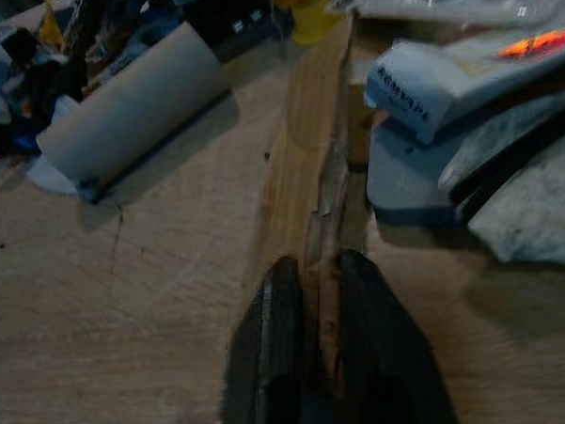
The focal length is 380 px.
Depth to the wooden strip @ 311,158, please. [mm] No need to be exact. Say it as you would aloud. Answer: one hundred thirty-one millimetres
What's the depth of the spot at 128,43 in this frame? [mm] No need to be exact. Say it as you would aloud. Answer: two hundred eighty-four millimetres
In this image, which is closer: the spot at 124,223 or the spot at 382,180? Answer: the spot at 382,180
